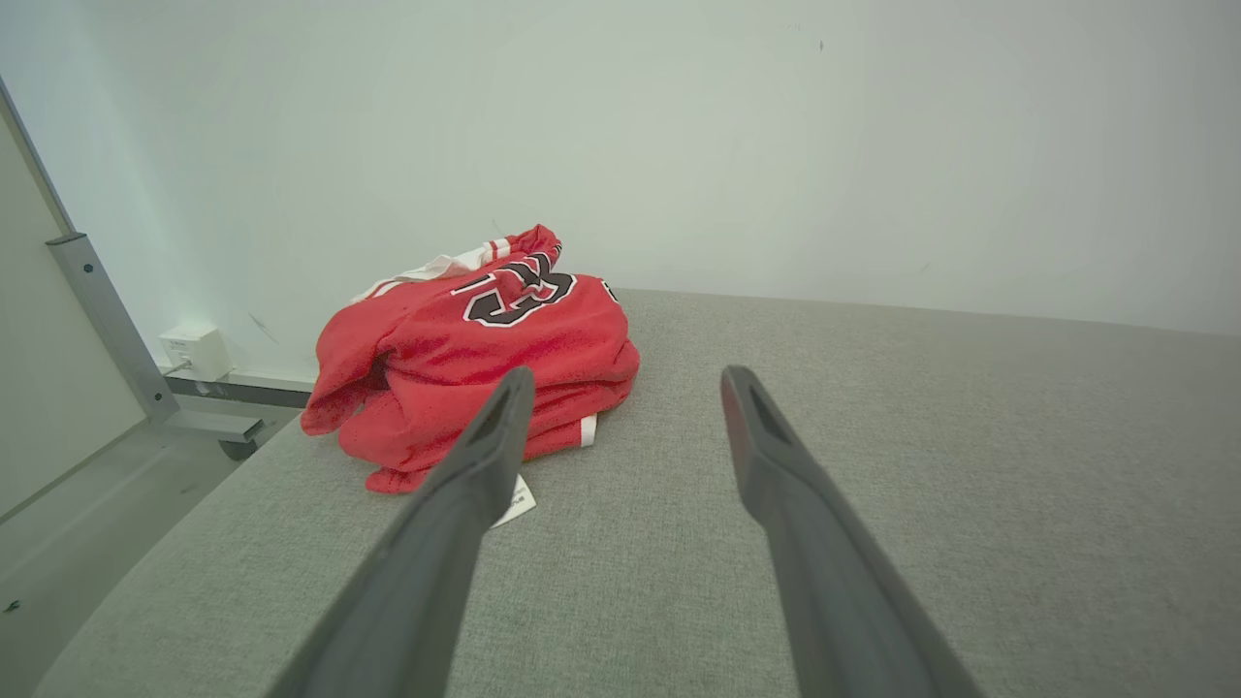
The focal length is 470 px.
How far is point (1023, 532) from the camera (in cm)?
22.9
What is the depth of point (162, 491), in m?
0.710
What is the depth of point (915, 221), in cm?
58.4
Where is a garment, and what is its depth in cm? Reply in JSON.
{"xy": [480, 313], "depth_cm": 30.7}
